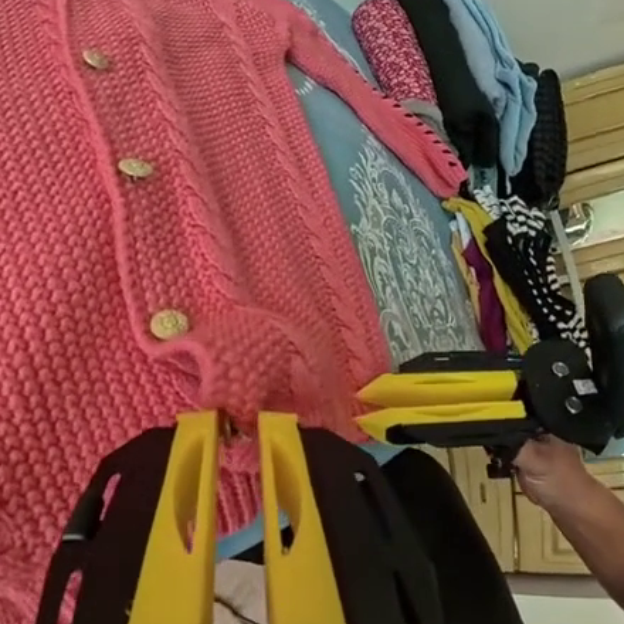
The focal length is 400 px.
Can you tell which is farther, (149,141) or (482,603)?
(482,603)

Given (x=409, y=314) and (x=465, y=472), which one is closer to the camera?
(x=409, y=314)

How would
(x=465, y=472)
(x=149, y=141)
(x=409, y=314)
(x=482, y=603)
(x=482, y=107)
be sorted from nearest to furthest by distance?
(x=149, y=141) → (x=482, y=603) → (x=409, y=314) → (x=482, y=107) → (x=465, y=472)

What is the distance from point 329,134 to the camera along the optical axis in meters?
0.471

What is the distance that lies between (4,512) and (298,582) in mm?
114

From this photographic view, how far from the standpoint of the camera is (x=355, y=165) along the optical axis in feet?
1.622

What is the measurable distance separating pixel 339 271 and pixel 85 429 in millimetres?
251

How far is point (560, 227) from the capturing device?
3.777 feet

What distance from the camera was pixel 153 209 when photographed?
20.9 centimetres

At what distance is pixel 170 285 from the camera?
0.663 ft

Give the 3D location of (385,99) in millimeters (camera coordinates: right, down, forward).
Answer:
(132, -366, 658)

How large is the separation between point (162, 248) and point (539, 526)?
1634 mm

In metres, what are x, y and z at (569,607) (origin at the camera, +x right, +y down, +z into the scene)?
(1.036, 0.978, 1.054)

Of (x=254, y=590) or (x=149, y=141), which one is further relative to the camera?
(x=254, y=590)

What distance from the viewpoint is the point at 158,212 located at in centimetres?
21.1

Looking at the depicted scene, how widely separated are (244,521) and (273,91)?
1.230 ft

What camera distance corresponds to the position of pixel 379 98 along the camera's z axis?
65.0 cm

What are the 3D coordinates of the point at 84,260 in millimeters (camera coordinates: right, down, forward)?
(-101, -29, 165)

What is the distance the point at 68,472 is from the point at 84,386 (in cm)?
3.7

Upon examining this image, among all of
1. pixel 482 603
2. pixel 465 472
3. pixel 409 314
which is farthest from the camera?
pixel 465 472

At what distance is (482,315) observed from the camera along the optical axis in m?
0.714

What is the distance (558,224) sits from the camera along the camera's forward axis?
114.8cm

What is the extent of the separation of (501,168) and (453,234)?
0.897 ft
